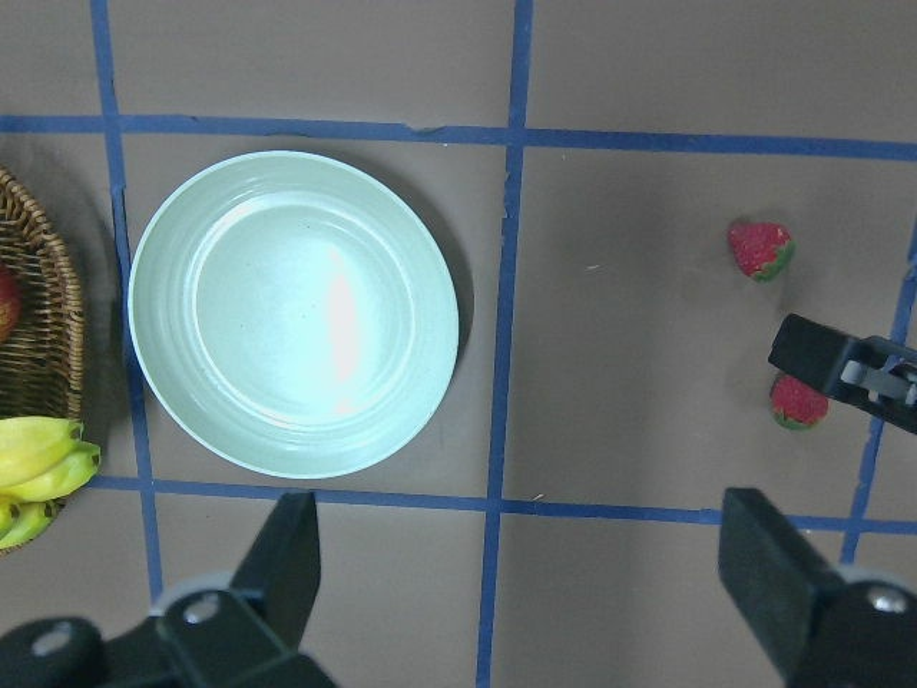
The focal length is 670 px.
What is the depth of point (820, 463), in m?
0.43
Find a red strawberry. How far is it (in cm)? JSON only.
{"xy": [762, 244], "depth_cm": 36.6}
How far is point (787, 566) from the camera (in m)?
0.11
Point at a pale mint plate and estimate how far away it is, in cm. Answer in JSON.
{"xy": [294, 314], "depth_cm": 41.0}
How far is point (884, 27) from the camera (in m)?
0.36
